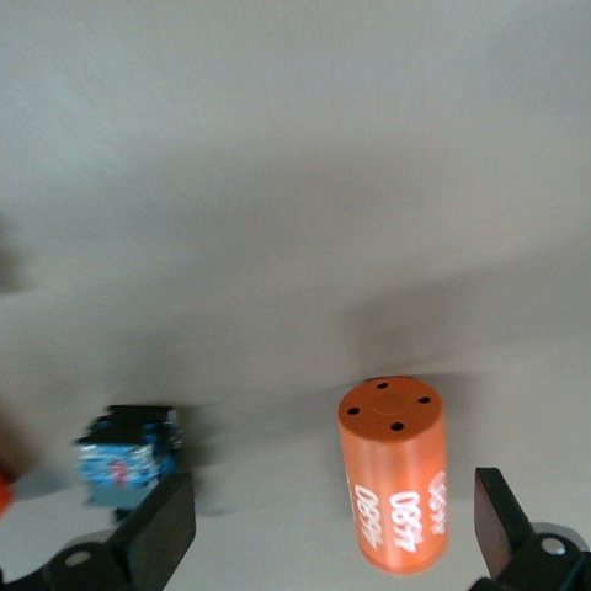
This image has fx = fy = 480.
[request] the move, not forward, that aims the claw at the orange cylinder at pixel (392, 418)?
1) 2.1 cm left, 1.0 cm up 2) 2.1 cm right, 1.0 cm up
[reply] 2
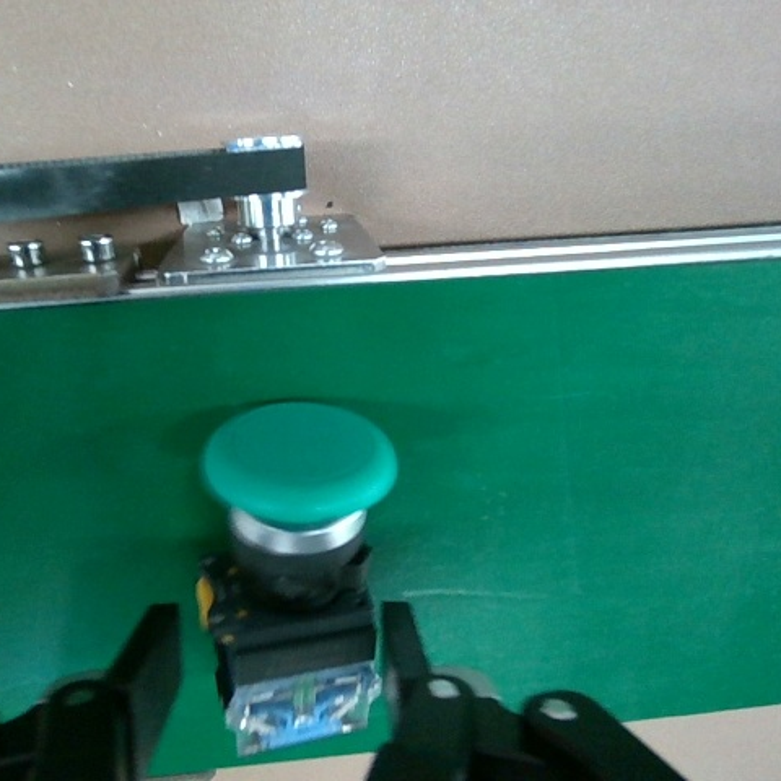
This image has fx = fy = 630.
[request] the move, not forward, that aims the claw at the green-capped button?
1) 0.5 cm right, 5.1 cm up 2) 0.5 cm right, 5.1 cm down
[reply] 1
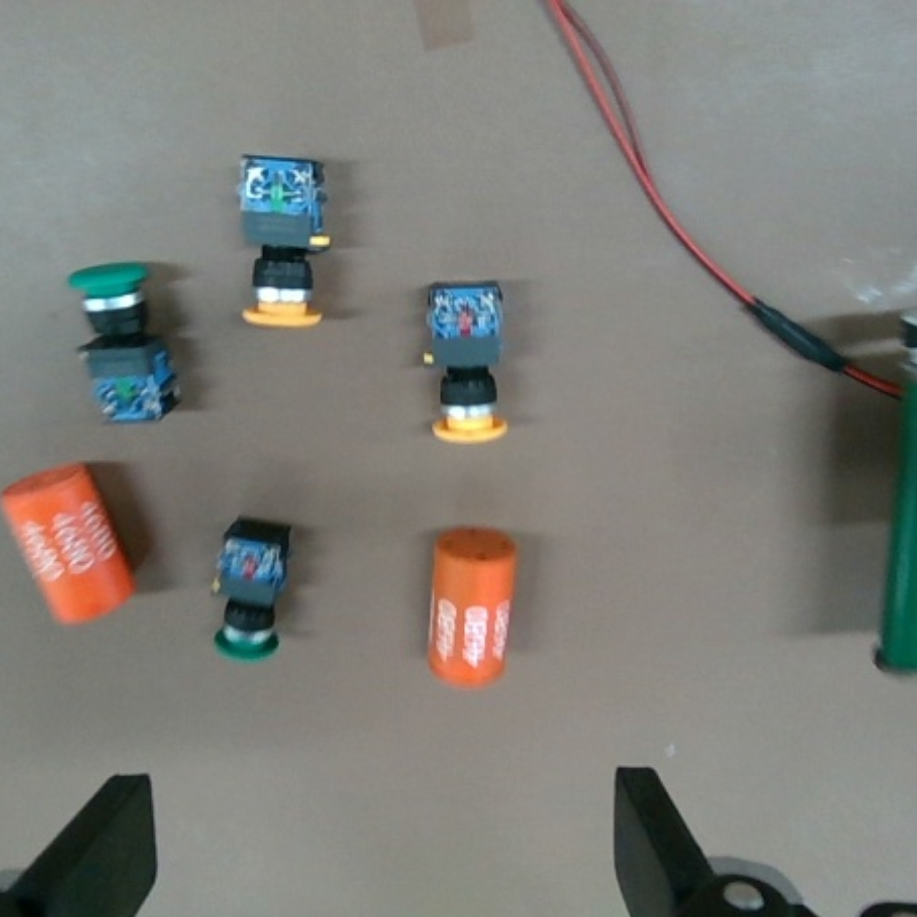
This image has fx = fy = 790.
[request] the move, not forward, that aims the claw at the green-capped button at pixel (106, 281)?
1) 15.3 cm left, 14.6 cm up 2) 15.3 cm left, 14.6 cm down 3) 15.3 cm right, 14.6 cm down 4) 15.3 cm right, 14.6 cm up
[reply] 1
